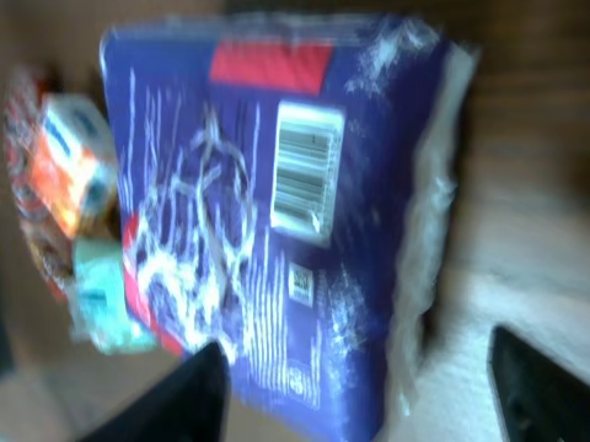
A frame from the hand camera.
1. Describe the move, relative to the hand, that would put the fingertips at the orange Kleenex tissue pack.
Left 0.156 m, then up 0.007 m, then forward 0.144 m
